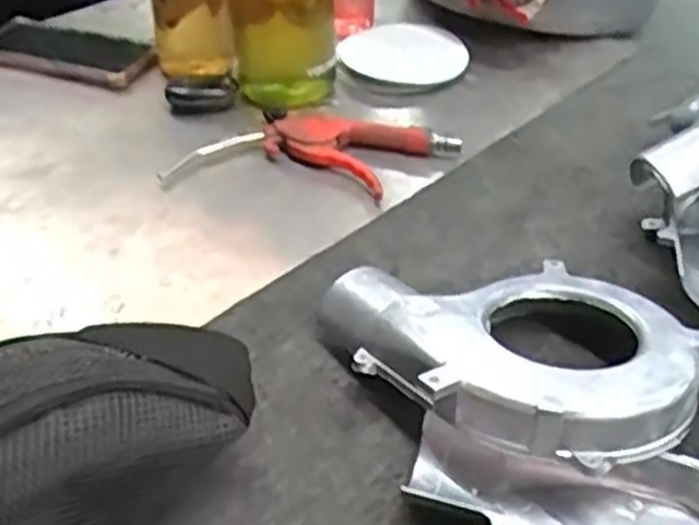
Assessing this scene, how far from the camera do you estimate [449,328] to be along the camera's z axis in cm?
45.8

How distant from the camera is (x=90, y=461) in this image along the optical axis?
0.365 metres

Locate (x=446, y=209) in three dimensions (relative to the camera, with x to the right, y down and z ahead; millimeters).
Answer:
(70, -39, 615)

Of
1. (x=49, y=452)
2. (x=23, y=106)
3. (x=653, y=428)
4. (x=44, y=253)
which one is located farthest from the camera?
(x=23, y=106)

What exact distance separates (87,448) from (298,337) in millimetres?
178

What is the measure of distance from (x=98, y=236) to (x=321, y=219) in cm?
15.9

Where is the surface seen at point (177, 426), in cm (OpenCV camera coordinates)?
(-8.0, 7.5, 39.0)

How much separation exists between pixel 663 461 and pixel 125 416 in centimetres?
26.1

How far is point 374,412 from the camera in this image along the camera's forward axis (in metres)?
0.472

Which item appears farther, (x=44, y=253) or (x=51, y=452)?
(x=44, y=253)

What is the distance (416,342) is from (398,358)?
16 millimetres

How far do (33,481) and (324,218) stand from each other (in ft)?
1.000

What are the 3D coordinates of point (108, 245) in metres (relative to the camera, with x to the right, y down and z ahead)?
(-0.170, -0.012, 0.596)

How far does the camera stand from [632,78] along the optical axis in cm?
76.5

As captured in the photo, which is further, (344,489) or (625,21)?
(625,21)

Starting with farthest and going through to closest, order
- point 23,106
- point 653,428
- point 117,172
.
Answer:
point 23,106, point 117,172, point 653,428

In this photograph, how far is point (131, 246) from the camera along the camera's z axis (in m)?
0.598

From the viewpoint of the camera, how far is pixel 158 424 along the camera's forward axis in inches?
15.14

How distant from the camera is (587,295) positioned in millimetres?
490

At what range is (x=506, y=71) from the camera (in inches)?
30.96

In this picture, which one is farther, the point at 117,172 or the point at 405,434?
the point at 117,172

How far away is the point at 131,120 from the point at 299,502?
0.414 meters

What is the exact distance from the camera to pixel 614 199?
62.9 centimetres
